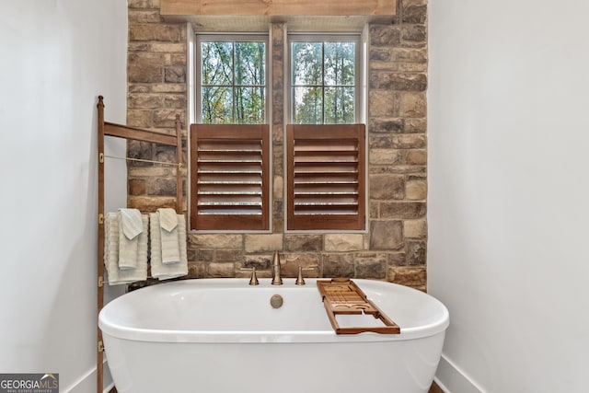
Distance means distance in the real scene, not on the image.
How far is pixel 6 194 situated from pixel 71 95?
67 cm

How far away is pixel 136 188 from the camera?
2320 millimetres

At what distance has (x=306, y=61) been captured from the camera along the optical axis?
2512mm

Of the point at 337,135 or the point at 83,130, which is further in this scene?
the point at 337,135

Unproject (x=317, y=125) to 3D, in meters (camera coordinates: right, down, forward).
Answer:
(0.16, -0.51, 2.34)

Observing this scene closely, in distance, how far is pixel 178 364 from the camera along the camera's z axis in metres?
1.37

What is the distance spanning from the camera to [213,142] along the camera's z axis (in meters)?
2.34

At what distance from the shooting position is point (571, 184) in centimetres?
120

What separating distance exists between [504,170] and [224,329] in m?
1.84

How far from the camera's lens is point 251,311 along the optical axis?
2.13m

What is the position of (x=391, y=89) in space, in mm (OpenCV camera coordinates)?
(694, -763, 2342)

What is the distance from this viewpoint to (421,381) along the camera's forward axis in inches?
57.5

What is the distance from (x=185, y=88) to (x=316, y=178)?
112 cm

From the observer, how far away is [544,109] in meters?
1.32

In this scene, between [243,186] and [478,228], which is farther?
[243,186]

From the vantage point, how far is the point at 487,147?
1694mm

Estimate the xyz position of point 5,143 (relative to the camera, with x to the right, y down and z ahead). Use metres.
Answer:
(-1.18, -0.22, 1.34)

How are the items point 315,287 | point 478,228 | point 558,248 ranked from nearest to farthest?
point 558,248 < point 478,228 < point 315,287

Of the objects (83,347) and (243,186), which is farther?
(243,186)

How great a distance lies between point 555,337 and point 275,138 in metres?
1.85

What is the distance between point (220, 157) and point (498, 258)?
5.85ft

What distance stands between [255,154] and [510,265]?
1641mm

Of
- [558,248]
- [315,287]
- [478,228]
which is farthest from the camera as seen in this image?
[315,287]
